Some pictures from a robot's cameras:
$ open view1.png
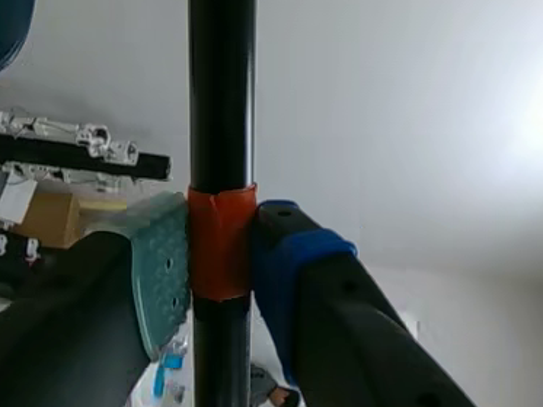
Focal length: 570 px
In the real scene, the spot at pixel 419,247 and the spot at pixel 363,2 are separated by 4.2 feet, point to point.
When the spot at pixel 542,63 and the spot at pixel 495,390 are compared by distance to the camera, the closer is the spot at pixel 542,63.
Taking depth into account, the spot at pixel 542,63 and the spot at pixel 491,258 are 3.7 feet apart.
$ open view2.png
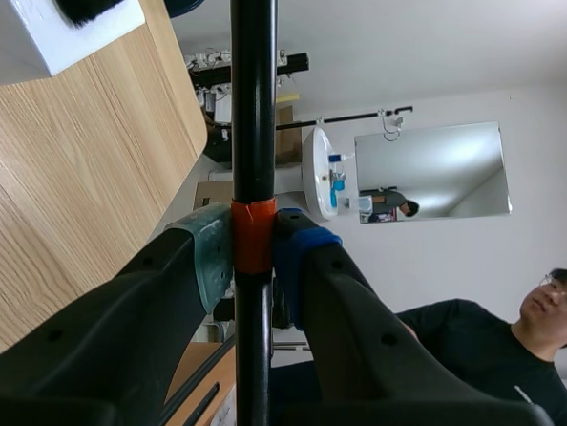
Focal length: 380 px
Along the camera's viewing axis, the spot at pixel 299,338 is 7.4 feet out.
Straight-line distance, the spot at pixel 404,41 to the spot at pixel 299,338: 5.7 feet.
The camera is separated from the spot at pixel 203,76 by 6.3 feet.
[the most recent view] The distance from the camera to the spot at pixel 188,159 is 2.0 feet.
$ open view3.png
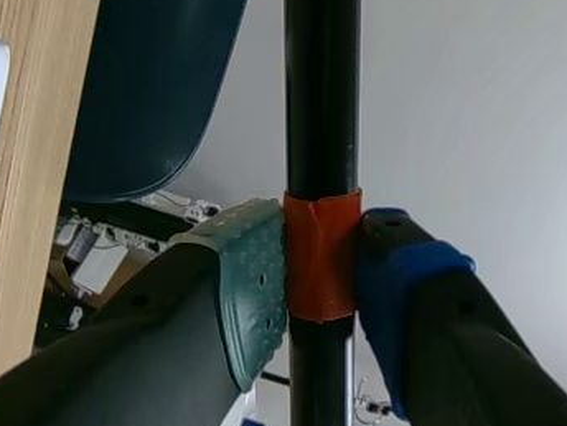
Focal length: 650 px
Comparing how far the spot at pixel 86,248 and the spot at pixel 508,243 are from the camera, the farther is the spot at pixel 86,248.
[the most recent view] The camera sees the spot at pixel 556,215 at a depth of 4.8 feet.
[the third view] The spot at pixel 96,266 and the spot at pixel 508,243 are 4.0 feet apart.
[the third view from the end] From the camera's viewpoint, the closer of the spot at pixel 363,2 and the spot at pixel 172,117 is the spot at pixel 363,2.
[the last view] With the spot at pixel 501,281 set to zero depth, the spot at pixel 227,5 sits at -3.9 feet.
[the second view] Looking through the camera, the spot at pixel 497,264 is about 7.4 feet away.
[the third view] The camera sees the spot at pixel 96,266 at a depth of 6.7 feet.
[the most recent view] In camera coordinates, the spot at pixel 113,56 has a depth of 1.7 feet.
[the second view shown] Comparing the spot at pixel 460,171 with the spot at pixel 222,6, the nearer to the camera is the spot at pixel 222,6.
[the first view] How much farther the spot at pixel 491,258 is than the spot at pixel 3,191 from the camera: 1.3 feet.
